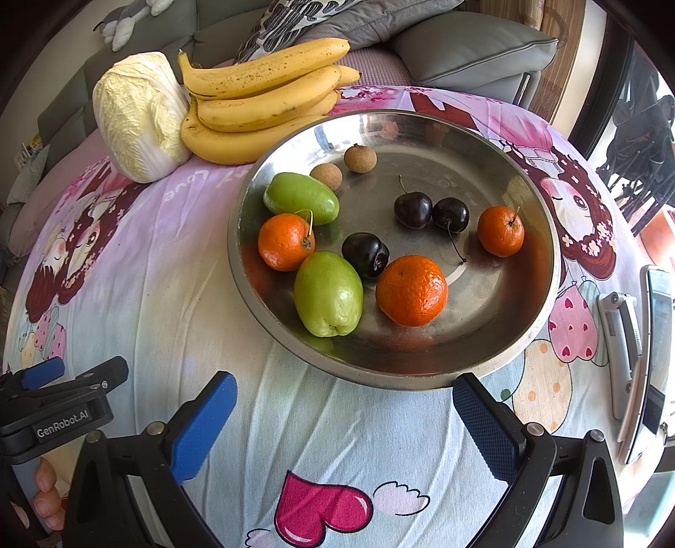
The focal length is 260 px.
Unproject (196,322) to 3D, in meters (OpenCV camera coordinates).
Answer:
(-0.102, 0.017, 0.161)

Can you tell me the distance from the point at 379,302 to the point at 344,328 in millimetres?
25

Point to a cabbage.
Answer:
[139, 118]

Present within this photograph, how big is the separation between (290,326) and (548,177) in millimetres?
301

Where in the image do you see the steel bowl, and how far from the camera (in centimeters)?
(544,304), 11.8 centimeters

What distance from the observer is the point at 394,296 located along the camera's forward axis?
13.4 centimetres

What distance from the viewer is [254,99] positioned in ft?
0.625

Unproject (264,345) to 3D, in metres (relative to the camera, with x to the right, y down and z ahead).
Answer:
(-0.047, 0.030, 0.152)

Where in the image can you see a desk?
(295,422)

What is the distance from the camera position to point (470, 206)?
187mm

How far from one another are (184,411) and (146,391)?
0.376 feet

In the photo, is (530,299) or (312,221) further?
(312,221)

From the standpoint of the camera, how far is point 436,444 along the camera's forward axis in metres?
0.121

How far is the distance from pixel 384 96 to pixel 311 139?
0.191 m

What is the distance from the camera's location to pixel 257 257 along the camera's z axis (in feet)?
0.528

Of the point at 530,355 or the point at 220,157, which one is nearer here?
the point at 530,355

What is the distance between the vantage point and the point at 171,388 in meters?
0.141

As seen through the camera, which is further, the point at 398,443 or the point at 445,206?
the point at 445,206

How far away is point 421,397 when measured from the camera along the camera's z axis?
0.134 meters

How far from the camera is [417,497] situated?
107mm
